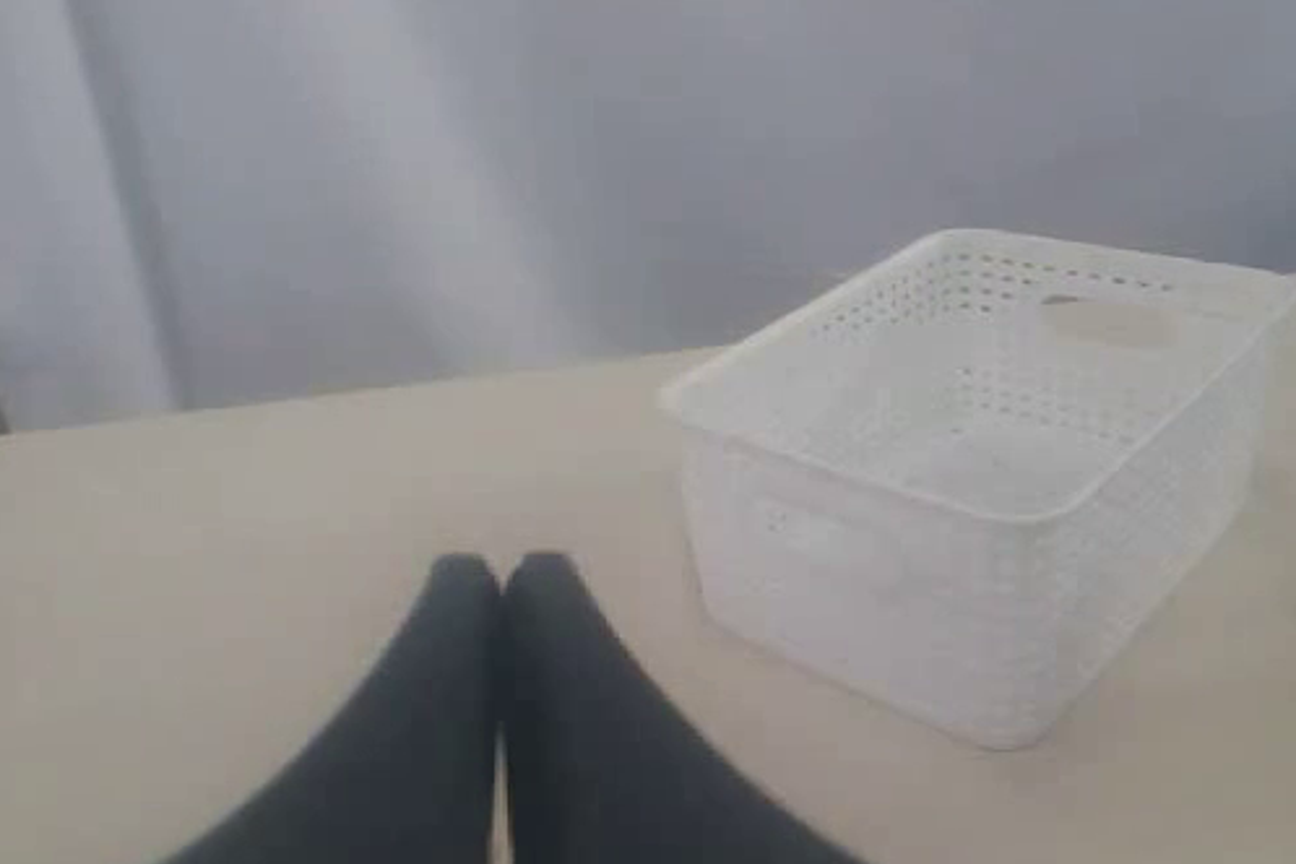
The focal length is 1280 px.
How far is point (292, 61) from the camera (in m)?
0.881
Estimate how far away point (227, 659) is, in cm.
49.4
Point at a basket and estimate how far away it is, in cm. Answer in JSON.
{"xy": [969, 464], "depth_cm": 56.4}
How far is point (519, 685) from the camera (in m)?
0.095
